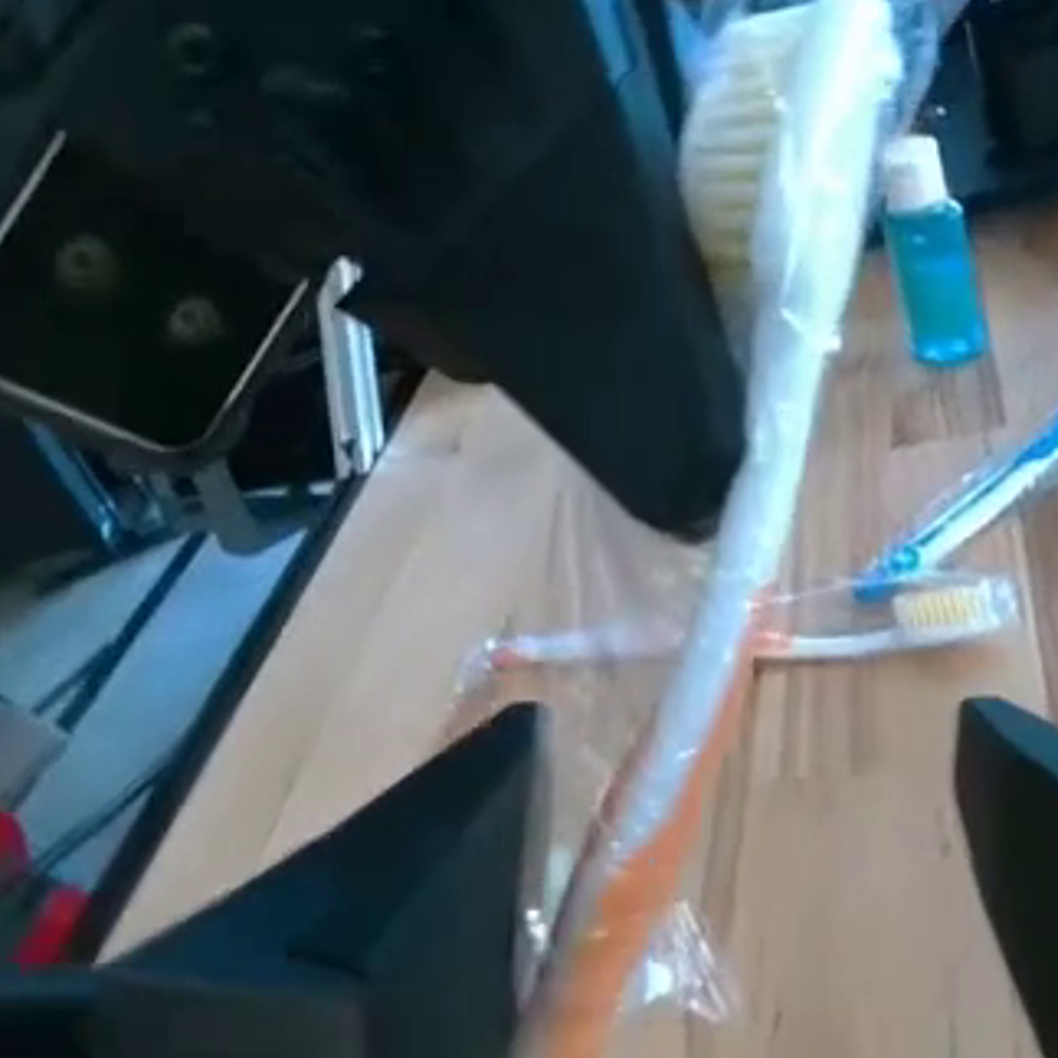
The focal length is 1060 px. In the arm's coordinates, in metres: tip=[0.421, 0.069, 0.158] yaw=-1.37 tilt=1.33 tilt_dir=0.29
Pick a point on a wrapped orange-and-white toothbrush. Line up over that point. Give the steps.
Wrapped orange-and-white toothbrush: pixel (715, 591)
Where the gripper would land: (772, 732)
Gap right in the picture ~ 0.002 m
Gap up in the picture ~ -0.002 m
Picture right, in the arm's axes = (cos(yaw), sin(yaw)) = (cos(-1.37), sin(-1.37)) = (0.199, -0.980)
Picture up, in the arm's axes = (-sin(yaw), cos(yaw)) = (0.980, 0.199)
Move = gap right * picture right + gap up * picture up = 0.002 * (0.199, -0.980) + (-0.002) * (0.980, 0.199) = (-0.002, -0.002) m
Target = tip + move = (0.421, 0.069) + (-0.002, -0.002) = (0.419, 0.067) m
Distance to move = sqrt((-0.002)**2 + (-0.002)**2) = 0.003 m
Lined up to begin with (within 0.02 m)? 0.003 < 0.02, so yes
